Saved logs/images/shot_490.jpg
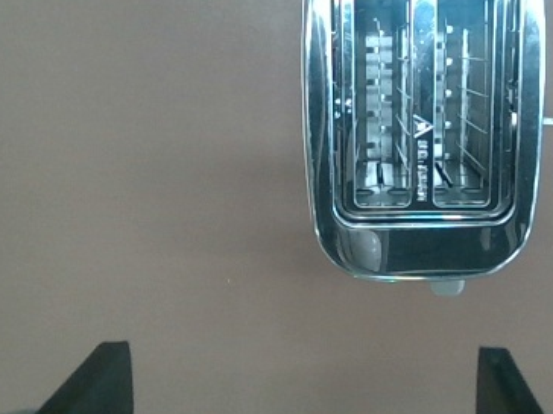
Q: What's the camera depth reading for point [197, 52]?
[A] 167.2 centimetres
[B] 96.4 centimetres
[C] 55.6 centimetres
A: C
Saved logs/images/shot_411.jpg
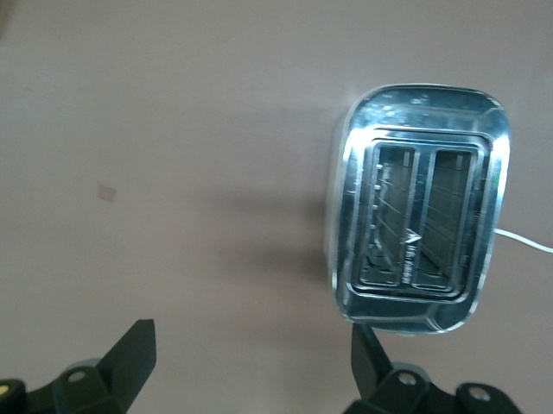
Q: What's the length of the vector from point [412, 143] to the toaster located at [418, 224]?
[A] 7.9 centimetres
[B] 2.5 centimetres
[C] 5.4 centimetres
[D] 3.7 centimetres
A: A
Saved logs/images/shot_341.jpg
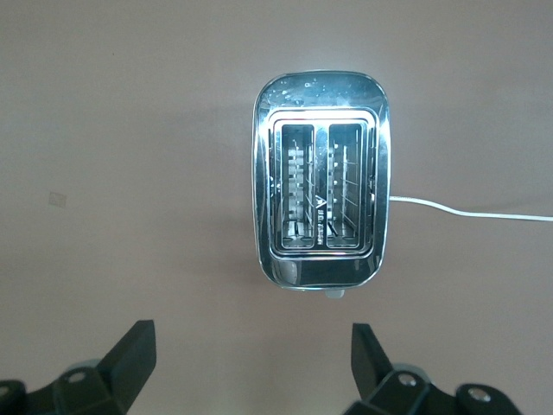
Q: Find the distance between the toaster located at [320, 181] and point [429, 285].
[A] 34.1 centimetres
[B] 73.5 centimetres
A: A
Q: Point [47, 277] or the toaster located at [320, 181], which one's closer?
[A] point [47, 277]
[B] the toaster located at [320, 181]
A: B
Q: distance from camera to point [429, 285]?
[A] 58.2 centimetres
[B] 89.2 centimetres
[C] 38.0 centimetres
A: A
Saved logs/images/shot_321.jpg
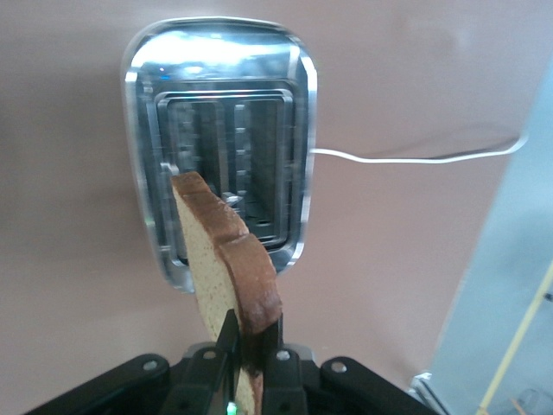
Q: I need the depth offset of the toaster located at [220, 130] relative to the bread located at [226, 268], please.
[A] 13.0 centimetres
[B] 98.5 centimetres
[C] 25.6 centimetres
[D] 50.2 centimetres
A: A
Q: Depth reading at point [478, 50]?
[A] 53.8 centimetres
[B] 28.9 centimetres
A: A
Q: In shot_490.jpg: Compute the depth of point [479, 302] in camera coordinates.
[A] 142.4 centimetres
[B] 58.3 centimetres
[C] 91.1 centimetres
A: B
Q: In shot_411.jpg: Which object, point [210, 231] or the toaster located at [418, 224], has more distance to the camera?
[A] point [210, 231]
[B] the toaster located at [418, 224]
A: A
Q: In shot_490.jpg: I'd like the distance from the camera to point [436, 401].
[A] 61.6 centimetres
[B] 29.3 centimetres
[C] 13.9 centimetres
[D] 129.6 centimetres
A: A
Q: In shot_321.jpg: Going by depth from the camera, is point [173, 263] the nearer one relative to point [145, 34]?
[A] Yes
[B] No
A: B
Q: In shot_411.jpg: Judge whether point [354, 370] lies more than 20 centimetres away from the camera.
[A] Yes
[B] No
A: B
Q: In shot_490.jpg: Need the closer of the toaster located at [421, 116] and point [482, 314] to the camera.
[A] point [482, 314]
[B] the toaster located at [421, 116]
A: B
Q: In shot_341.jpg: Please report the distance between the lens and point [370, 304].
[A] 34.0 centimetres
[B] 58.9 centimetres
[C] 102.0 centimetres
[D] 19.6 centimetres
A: B
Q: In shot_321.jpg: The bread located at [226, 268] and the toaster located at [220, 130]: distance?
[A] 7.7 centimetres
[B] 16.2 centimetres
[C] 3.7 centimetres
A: B
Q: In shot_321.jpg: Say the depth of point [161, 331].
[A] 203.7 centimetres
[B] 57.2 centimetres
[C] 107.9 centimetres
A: B
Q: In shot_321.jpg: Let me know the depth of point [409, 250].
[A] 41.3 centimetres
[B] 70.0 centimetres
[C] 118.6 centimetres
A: B
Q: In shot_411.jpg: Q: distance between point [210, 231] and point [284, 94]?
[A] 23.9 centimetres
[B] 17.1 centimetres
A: A
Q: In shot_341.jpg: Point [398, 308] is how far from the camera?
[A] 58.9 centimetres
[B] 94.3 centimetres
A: A
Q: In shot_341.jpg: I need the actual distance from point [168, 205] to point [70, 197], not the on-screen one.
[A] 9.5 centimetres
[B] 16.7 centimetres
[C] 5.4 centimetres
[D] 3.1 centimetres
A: B
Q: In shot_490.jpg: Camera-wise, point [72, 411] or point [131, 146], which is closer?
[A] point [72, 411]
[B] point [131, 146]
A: A
